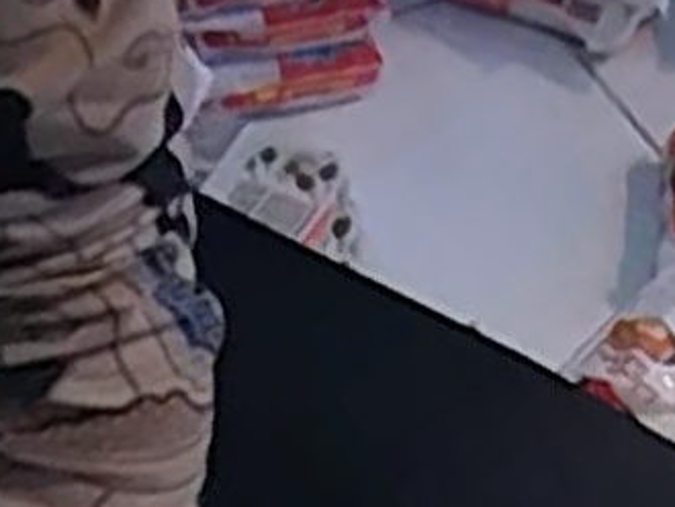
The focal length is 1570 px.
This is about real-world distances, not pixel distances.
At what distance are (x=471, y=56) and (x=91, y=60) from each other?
55.0 centimetres

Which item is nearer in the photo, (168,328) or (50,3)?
(50,3)

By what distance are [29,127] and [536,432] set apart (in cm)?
21.6

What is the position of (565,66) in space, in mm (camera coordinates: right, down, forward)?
(122, -100, 838)

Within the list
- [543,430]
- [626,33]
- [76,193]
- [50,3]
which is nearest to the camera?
[50,3]

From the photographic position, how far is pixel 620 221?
2.599ft

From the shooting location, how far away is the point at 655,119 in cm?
81.7

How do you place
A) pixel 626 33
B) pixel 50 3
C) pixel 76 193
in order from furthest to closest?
pixel 626 33, pixel 76 193, pixel 50 3

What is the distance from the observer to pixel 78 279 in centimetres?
35.0

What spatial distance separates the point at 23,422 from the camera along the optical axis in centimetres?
35.1

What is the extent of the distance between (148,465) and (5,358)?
4.0 centimetres

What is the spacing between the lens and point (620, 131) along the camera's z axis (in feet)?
2.67

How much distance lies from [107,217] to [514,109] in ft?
1.67

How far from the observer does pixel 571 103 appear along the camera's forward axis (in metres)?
0.83

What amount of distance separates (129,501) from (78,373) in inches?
1.26

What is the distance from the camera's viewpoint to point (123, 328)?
0.35m

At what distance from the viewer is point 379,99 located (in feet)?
2.77

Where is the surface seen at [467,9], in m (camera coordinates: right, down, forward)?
(0.071, -0.133, 0.852)

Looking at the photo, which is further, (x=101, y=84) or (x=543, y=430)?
(x=543, y=430)

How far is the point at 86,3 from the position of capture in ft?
1.03

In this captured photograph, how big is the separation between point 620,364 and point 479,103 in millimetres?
287

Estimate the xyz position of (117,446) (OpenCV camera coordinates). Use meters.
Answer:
(-0.049, 0.043, 0.354)
